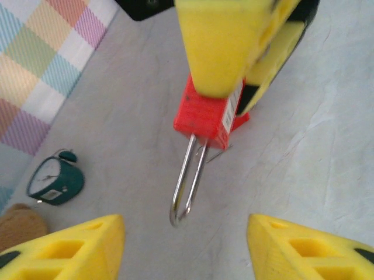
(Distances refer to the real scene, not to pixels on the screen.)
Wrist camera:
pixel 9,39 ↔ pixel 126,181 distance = 42.7 cm
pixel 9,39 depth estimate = 50.6 cm
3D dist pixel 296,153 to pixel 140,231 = 25.0 cm
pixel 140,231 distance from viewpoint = 34.7 cm
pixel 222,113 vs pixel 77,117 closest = pixel 222,113
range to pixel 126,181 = 40.3 cm
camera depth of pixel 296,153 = 30.3 cm
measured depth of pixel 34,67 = 55.2 cm
